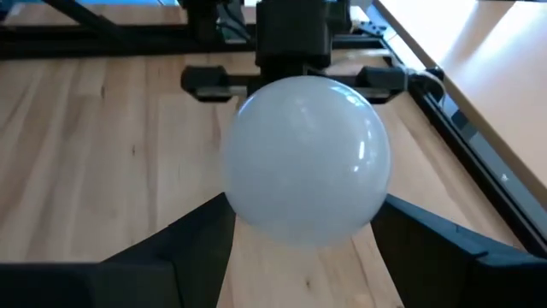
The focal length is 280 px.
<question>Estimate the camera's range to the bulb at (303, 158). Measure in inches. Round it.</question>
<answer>3 inches</answer>
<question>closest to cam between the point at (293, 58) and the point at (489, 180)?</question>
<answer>The point at (293, 58)</answer>
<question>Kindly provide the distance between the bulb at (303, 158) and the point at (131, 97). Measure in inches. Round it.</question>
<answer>17 inches</answer>
